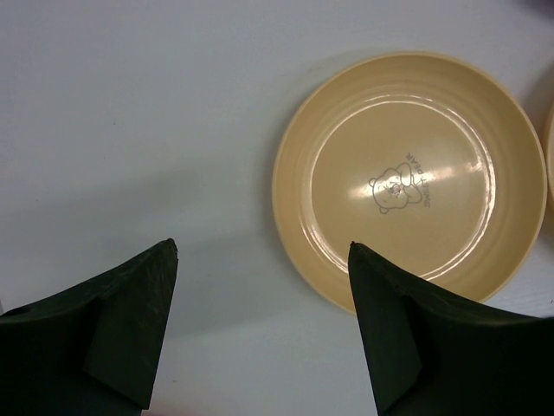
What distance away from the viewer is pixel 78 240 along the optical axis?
27.8cm

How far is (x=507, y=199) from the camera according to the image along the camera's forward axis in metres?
0.26

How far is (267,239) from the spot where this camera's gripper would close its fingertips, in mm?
126

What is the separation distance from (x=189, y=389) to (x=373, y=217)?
208 millimetres

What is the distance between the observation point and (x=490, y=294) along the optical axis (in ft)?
0.81

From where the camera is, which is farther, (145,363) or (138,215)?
(138,215)

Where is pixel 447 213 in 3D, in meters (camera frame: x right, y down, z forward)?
(0.133, 0.004, 0.267)

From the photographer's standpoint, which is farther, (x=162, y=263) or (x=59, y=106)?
(x=59, y=106)

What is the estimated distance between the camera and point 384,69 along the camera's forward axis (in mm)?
250

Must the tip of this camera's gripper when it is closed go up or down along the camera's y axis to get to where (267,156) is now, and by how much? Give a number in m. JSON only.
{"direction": "up", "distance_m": 0.060}

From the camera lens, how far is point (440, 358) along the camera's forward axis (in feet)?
0.22

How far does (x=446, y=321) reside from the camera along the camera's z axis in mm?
64

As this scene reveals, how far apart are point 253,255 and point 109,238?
0.12 metres

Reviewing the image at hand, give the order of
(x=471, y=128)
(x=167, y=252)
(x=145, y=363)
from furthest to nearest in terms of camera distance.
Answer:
(x=471, y=128) > (x=167, y=252) > (x=145, y=363)

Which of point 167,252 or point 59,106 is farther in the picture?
point 59,106

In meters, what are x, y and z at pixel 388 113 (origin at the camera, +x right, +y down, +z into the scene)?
(0.084, -0.073, 0.263)

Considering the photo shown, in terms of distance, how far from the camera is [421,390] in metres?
0.08

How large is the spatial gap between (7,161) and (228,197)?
0.605 feet

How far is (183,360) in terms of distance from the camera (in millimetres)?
280

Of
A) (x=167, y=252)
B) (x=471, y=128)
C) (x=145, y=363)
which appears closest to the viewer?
(x=145, y=363)

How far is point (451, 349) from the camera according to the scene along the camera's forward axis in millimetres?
62

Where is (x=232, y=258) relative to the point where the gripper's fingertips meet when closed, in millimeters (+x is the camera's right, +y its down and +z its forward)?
(-32, 22, 127)

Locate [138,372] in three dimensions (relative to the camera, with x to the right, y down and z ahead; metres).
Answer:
(-0.044, 0.051, 0.104)

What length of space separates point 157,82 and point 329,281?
208 mm

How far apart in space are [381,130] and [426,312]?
21.4 centimetres

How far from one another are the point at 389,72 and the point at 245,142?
0.397ft

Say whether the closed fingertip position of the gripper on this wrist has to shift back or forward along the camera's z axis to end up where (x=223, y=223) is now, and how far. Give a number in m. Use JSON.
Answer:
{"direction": "forward", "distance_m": 0.126}
